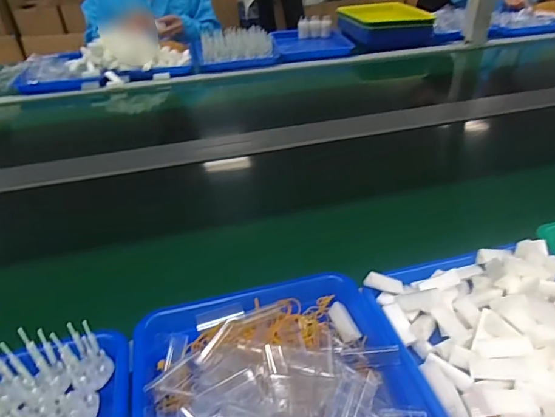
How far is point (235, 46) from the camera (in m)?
1.310
